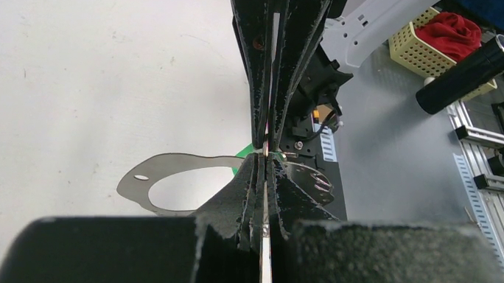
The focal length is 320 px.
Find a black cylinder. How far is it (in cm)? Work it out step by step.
Pixel: (469, 75)
Endpoints: (460, 61), (476, 88)
Span in the image = √((476 - 460)² + (88 - 61)²) = 31 px
Real span ≈ 6.6 cm
Distance from the camera = focal length · real span / span in the image = 320 · 6.6 / 31 = 68.1 cm
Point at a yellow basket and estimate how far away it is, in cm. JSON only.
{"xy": [424, 46], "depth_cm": 75.4}
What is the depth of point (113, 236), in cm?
3.3
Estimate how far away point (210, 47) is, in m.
0.572
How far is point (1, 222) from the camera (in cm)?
32.7
